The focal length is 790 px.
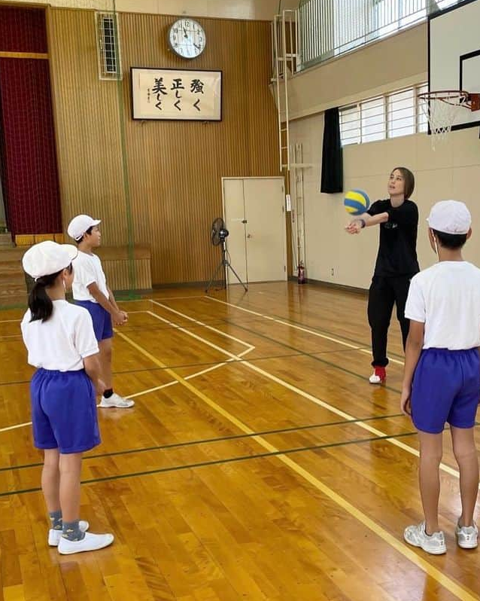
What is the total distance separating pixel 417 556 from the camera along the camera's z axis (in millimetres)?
3379

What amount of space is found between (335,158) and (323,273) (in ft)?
7.41

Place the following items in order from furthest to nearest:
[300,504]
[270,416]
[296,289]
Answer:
[296,289], [270,416], [300,504]

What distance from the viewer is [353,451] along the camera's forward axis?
4.89 m

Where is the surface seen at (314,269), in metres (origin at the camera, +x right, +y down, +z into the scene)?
(1.46, -0.59, 15.45)

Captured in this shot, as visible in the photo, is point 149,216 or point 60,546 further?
point 149,216

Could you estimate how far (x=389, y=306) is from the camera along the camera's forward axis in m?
6.32

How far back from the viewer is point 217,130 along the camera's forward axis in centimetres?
1585

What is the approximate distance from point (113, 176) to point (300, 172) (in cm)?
361

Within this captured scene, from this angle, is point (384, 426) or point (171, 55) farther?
point (171, 55)

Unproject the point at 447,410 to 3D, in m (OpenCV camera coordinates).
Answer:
(0.86, 0.46, 3.20)

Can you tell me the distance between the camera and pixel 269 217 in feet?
53.1

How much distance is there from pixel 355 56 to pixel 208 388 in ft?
26.0

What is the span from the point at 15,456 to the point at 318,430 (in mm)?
2006

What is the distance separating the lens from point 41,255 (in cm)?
327

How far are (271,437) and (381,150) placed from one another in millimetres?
8156

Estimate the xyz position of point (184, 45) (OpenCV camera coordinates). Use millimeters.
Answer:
(-1019, -4793, 15403)

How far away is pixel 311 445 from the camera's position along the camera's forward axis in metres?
5.06

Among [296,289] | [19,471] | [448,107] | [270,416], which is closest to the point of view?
[19,471]

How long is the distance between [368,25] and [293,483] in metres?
10.6

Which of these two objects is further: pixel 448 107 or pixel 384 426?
pixel 448 107

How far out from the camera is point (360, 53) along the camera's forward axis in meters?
12.6

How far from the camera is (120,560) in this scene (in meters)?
3.54
